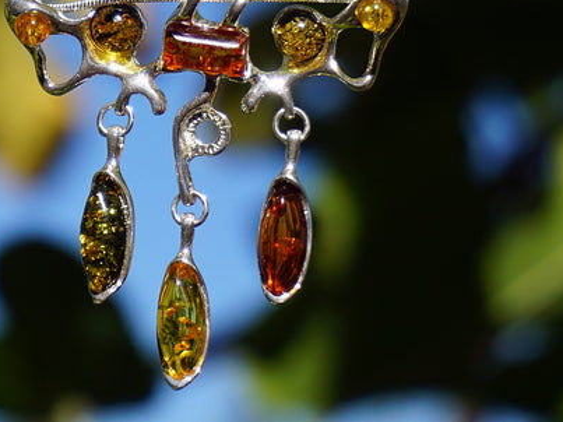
What is the maximum extent of the rectangular red amber stone at (204, 49) (cm)? Round it.

I make the rectangular red amber stone at (204, 49) about 1cm.

What is the real-world size of the pendant at (108, 218) at its longest (cm)? Round it.

Looks like 3cm.

how far away is the pendant at (108, 218) from the camera in this shot
(Unit: cm) Round it.

Roughly 22cm from the viewpoint.

